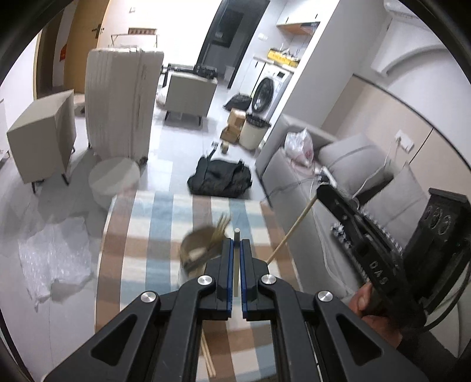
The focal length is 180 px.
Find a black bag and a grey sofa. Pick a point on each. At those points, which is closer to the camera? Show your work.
Black bag: pixel (221, 179), depth ~ 111.6 cm
Grey sofa: pixel (368, 176), depth ~ 89.6 cm
Depths: 89.6 < 111.6
Closer: grey sofa
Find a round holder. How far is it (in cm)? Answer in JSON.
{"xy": [200, 250], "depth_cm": 33.1}
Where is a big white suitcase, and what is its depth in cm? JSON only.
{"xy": [124, 100], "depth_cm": 63.7}
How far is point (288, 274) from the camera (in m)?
0.522
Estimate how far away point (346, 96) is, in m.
1.311
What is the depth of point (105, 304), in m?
0.286
